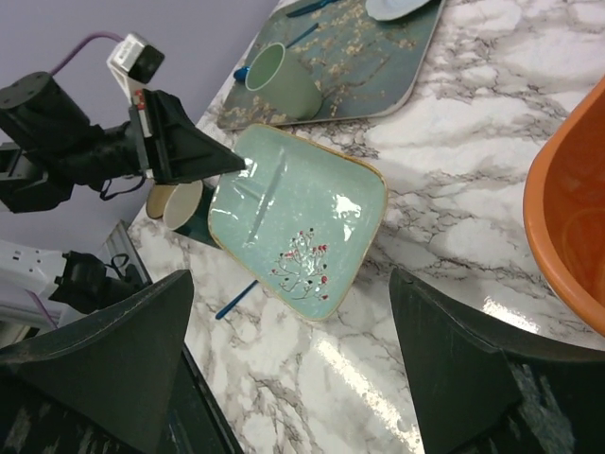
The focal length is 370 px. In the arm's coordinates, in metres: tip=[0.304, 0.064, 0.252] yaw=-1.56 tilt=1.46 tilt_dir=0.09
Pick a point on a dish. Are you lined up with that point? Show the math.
Dish: at (297, 217)
Where the gripper would land if lowered vertically: (467, 373)
Error right in the picture ≈ -0.091 m
Error up in the picture ≈ 0.132 m
Picture right, in the arm's axes = (cos(yaw), sin(yaw)) = (cos(-1.56), sin(-1.56)) = (0.011, -1.000)
Picture up, in the arm's axes = (-sin(yaw), cos(yaw)) = (1.000, 0.011)
Move = error right × picture right + error up × picture up = -0.091 × (0.011, -1.000) + 0.132 × (1.000, 0.011) = (0.131, 0.092) m
New position = tip + move = (0.304, 0.064) + (0.131, 0.092) = (0.435, 0.156) m
Distance to move = √(0.131² + 0.092²) = 0.160 m
Lined up (within 0.02 m)? 0.160 ≥ 0.02, so no
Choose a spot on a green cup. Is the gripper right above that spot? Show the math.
Green cup: at (276, 76)
Where the gripper would land if lowered vertically: (467, 373)
Error right in the picture ≈ -0.131 m
Error up in the picture ≈ 0.382 m
Picture right, in the arm's axes = (cos(yaw), sin(yaw)) = (cos(-1.56), sin(-1.56)) = (0.011, -1.000)
Picture up, in the arm's axes = (-sin(yaw), cos(yaw)) = (1.000, 0.011)
Move = error right × picture right + error up × picture up = -0.131 × (0.011, -1.000) + 0.382 × (1.000, 0.011) = (0.381, 0.135) m
New position = tip + move = (0.304, 0.064) + (0.381, 0.135) = (0.685, 0.199) m
Distance to move = √(0.381² + 0.135²) = 0.404 m
Lined up (within 0.02 m)? 0.404 ≥ 0.02, so no
